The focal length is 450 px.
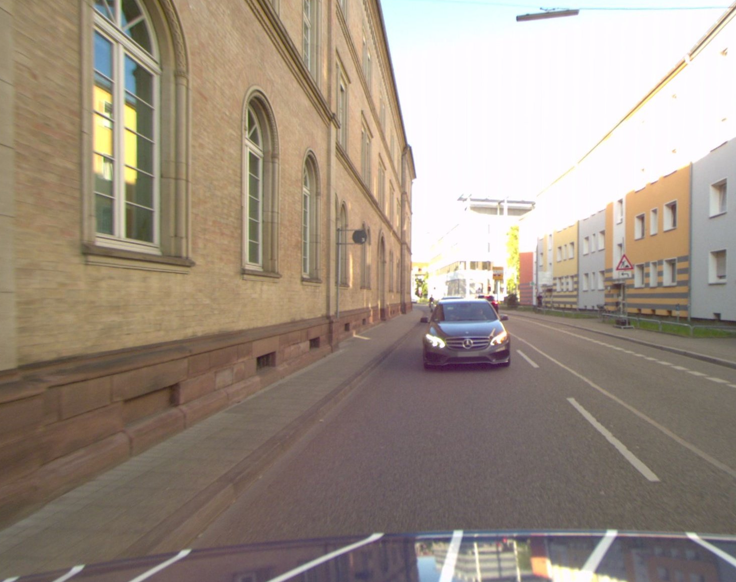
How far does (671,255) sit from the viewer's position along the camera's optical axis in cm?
1952

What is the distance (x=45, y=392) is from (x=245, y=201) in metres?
5.02

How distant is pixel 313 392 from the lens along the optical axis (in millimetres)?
7721

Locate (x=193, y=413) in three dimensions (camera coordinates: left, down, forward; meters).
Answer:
(1.86, 1.39, 5.59)

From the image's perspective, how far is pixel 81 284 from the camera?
4.13 meters

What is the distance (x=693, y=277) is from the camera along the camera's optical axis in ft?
57.8

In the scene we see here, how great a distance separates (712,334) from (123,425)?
1703 centimetres

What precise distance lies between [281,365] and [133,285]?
4.00m

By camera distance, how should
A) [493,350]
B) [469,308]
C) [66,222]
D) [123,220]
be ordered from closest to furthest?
[66,222] → [123,220] → [493,350] → [469,308]

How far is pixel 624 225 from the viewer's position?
997 inches

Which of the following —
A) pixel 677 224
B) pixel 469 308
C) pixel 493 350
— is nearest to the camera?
pixel 493 350

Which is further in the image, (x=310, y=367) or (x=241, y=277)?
(x=310, y=367)

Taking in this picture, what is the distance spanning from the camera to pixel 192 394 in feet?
18.1

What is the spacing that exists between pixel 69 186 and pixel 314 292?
22.7 feet

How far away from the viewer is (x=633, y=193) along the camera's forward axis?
23918 millimetres

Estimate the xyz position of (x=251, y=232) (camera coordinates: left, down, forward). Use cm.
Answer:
(184, -98, 825)

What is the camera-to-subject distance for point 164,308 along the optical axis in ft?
17.1

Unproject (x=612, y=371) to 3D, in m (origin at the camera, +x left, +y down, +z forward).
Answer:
(-5.12, 1.69, 8.63)

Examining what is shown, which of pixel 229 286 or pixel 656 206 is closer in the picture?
pixel 229 286

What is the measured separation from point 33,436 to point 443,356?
6.43 m

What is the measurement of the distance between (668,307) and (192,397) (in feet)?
71.6

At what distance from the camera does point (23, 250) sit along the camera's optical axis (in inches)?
144

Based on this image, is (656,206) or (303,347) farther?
(656,206)
